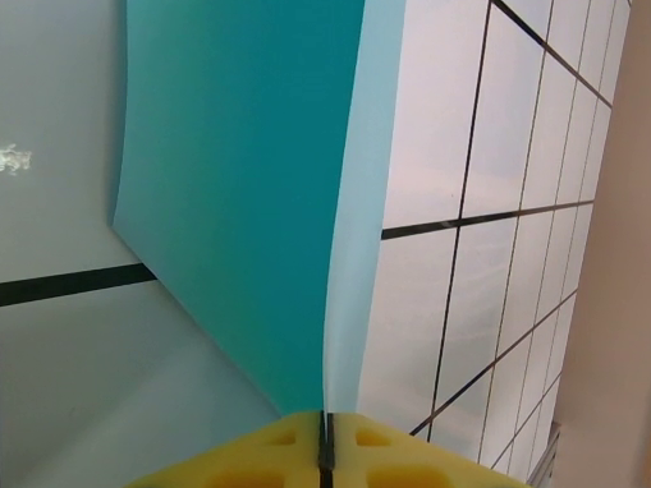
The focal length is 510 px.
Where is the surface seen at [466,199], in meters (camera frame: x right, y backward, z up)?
(0.066, -0.240, 0.021)

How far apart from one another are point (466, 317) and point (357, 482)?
21.8cm

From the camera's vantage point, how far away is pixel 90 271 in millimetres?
93

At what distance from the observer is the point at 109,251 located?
9.5cm

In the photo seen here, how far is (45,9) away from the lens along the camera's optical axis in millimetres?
79

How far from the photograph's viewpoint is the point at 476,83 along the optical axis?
0.224 meters

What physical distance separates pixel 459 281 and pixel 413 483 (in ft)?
0.632

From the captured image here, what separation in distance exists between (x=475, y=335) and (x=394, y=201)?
0.460ft

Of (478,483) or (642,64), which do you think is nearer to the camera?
(478,483)

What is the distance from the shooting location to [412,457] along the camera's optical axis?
71mm

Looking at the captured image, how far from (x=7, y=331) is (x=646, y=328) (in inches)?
27.16

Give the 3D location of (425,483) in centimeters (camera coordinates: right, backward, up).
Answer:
(1.4, -6.9, -3.3)

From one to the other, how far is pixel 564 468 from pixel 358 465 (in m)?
0.740

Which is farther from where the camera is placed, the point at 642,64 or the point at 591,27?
the point at 642,64

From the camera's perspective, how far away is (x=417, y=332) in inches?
8.72

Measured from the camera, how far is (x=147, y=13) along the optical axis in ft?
0.283

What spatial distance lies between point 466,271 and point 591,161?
0.319 metres

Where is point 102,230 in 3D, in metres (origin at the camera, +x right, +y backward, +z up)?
(-0.041, -0.093, 0.002)

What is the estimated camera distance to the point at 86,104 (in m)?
0.087

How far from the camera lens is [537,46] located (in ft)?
0.943

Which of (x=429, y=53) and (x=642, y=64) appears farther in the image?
(x=642, y=64)

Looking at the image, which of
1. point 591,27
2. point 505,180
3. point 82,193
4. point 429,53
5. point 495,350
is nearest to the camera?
point 82,193

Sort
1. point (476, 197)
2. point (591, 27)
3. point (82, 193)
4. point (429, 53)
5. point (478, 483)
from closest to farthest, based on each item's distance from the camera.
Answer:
point (478, 483), point (82, 193), point (429, 53), point (476, 197), point (591, 27)
